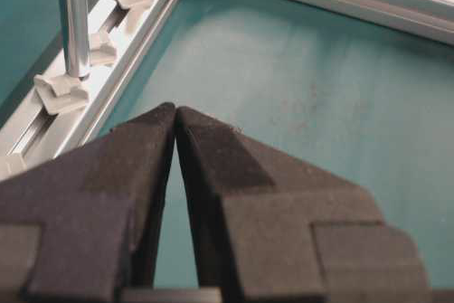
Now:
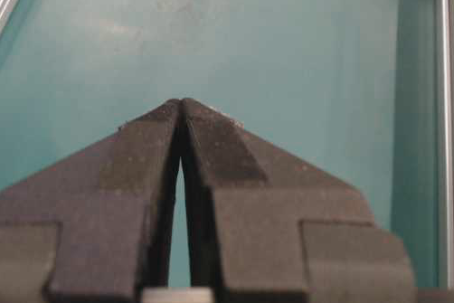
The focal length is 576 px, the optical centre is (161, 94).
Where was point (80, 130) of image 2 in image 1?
[180, 256]
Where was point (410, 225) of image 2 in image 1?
out of view
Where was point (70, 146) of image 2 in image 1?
[168, 274]
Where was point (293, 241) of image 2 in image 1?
on the gripper
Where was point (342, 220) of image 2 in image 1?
on the gripper
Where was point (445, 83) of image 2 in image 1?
out of view
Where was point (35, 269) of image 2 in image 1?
on the gripper
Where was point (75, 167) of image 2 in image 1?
on the gripper
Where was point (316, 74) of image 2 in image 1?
out of view
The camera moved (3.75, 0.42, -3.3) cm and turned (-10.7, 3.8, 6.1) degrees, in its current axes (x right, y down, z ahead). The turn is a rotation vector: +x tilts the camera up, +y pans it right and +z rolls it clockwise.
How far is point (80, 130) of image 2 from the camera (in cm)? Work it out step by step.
In image 1: (180, 256)
Lens distortion: small
Corrected for the turn = (180, 256) rotated by (10.7, -3.8, -6.1) degrees = (153, 144)
Disparity in x = 153 - 80 = 73 px
Pixels from centre = 153 - 161 = -8 px
Depth = (focal length × move right - pixels from centre × move ahead) / disparity = (576 × 3.75 - (-8) × (-3.3)) / 73 = (2160 - 26.4) / 73 = 2133.6 / 73 = 29.2 cm
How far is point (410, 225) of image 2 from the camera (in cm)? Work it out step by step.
In image 1: out of view, so can't triangulate
Depth ≈ 27.3 cm
